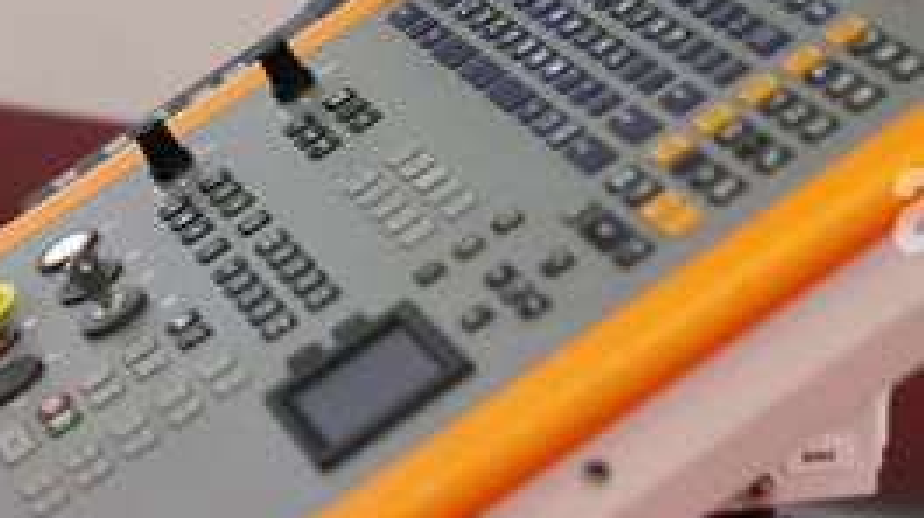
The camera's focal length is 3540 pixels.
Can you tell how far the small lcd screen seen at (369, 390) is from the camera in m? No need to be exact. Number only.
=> 1.5
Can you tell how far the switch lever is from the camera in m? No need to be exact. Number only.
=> 1.6
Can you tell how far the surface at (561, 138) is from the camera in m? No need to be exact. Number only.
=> 1.6
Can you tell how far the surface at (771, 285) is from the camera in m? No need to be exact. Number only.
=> 1.5
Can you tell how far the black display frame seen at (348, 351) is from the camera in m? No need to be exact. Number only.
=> 1.5
